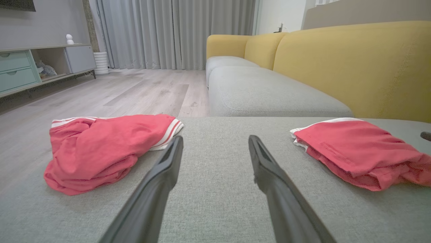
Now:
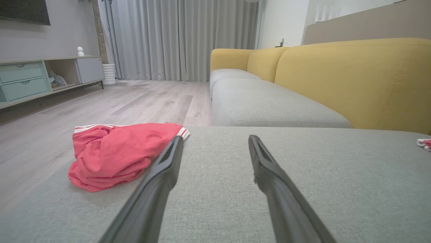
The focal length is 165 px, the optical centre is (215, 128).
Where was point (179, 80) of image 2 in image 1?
[175, 68]
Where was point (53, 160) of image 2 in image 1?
[44, 154]
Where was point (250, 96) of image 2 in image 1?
[248, 84]
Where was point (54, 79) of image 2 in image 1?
[42, 69]
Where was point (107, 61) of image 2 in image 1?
[98, 49]
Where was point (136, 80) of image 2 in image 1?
[129, 69]
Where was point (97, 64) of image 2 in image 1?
[88, 53]
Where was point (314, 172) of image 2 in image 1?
[321, 168]
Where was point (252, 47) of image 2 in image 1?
[250, 33]
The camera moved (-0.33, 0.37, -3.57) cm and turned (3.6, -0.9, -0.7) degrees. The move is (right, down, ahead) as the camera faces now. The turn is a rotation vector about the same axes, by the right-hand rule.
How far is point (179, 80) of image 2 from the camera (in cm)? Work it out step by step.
Same point in image 1: (175, 68)
Lens distortion: small
Without the rotation = (175, 68) rotated by (-3.6, 0.9, 0.7) degrees = (179, 79)
Disparity in y = 79 - 80 = -1 px, too small to triangulate
Estimated depth ~ 368.9 cm
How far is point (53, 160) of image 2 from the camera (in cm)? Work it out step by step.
Same point in image 1: (44, 154)
Lens distortion: too large to triangulate
Estimated depth ~ 90.4 cm
